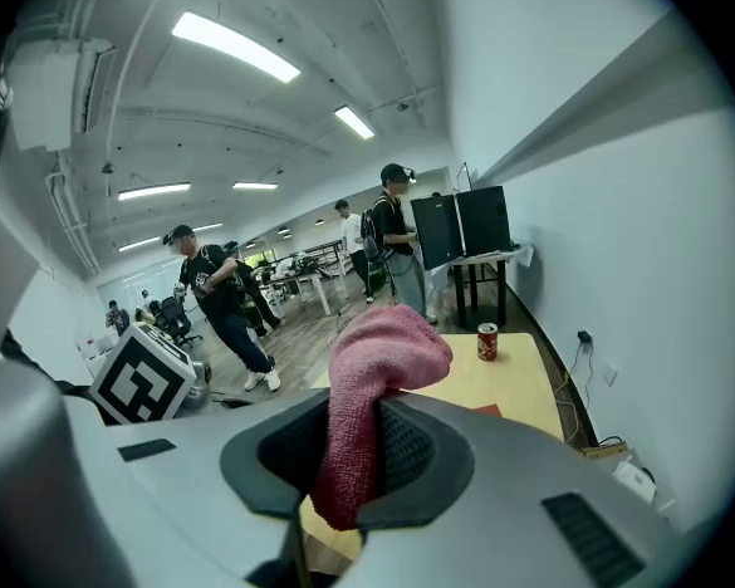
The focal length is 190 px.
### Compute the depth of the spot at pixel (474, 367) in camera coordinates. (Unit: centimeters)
44.9

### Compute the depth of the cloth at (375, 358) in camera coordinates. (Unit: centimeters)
9.7

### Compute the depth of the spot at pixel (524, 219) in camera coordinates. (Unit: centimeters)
143.7

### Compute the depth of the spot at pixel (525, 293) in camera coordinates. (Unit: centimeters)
167.7

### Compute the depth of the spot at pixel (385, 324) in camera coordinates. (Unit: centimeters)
12.3

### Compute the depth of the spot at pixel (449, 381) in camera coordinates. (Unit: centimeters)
43.3

